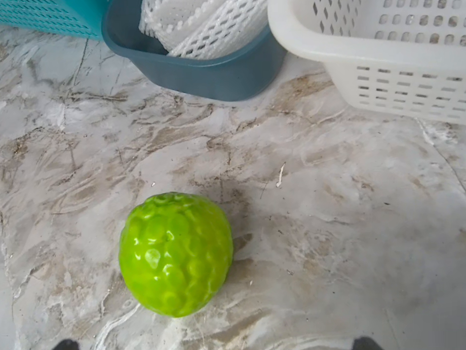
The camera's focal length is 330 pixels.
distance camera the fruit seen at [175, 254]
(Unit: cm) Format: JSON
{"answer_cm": 18.8}
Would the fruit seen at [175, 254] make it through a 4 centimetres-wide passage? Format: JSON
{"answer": false}
